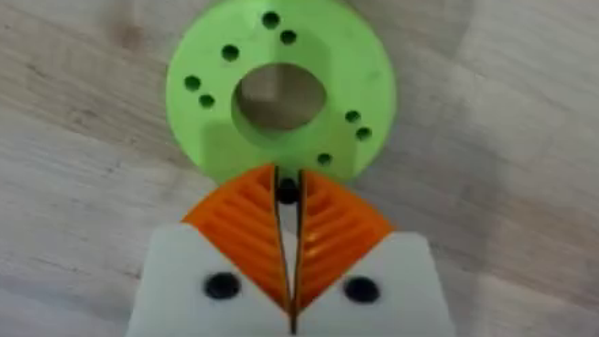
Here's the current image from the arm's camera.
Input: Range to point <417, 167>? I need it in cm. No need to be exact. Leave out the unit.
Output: 23
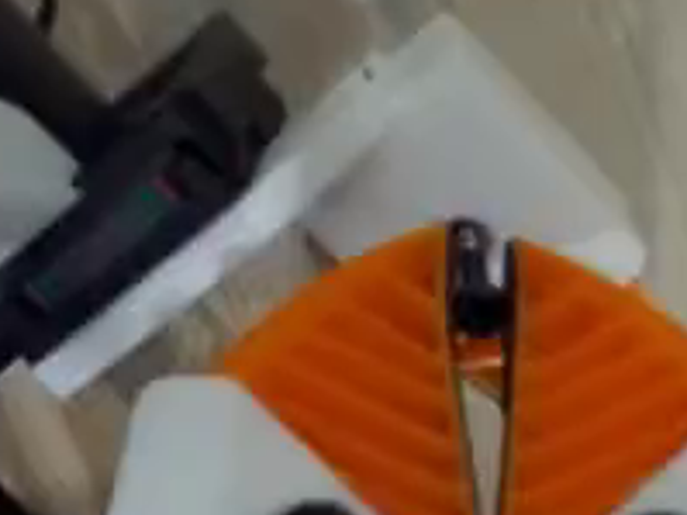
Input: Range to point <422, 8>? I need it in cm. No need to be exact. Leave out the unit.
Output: 38
